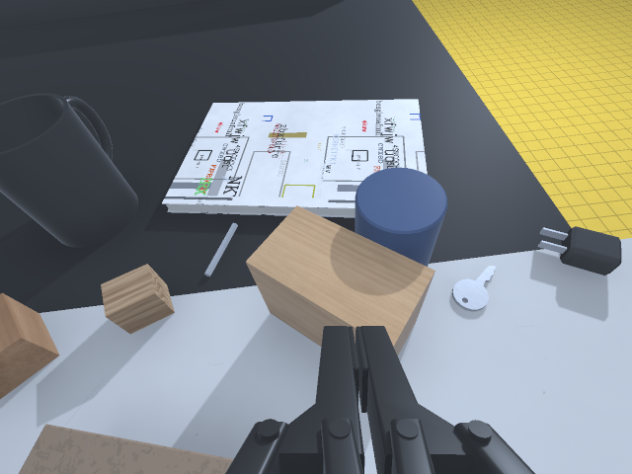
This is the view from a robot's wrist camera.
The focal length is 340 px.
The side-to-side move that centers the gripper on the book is 4 cm left.
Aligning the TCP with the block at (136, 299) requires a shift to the left.
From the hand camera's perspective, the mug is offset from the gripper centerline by 5 cm up.
